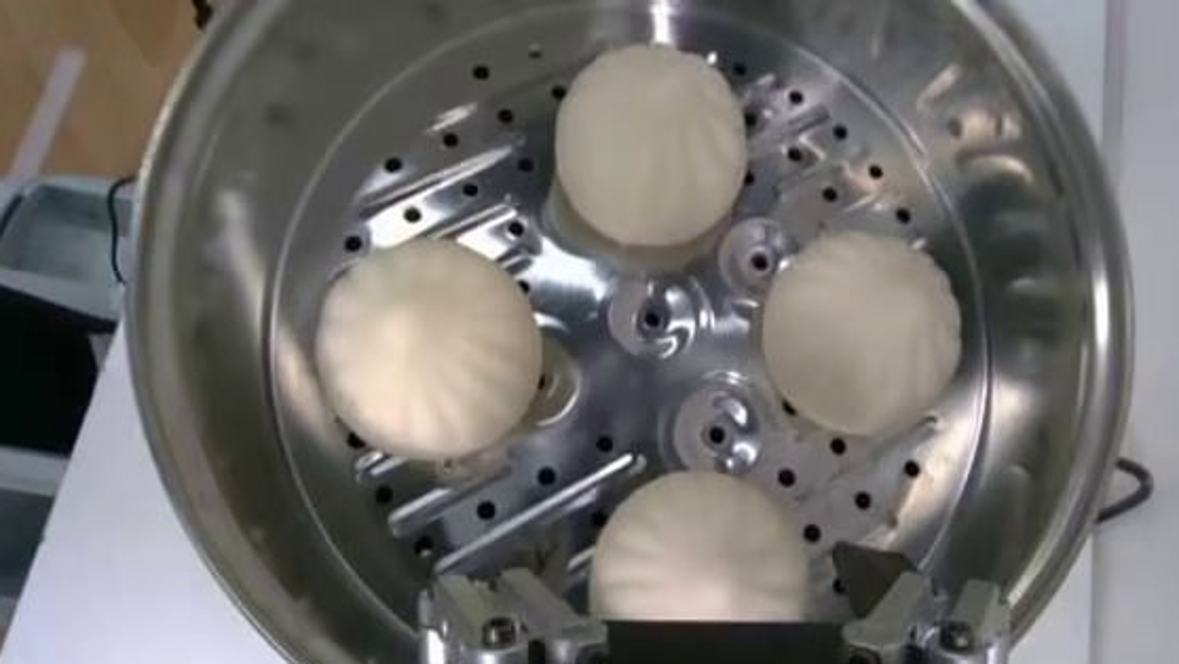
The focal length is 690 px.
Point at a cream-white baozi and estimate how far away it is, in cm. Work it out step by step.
Location: (425, 330)
Edge pixels: (325, 385), (533, 316)
Apparent size = √((533 - 325)² + (385 - 316)²) = 219 px
Real size ≈ 7.1 cm
Distance from the camera = focal length · real size / apparent size = 690 · 7.1 / 219 = 22.4 cm
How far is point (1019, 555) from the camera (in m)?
0.21
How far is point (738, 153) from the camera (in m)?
0.26
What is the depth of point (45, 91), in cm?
118.7
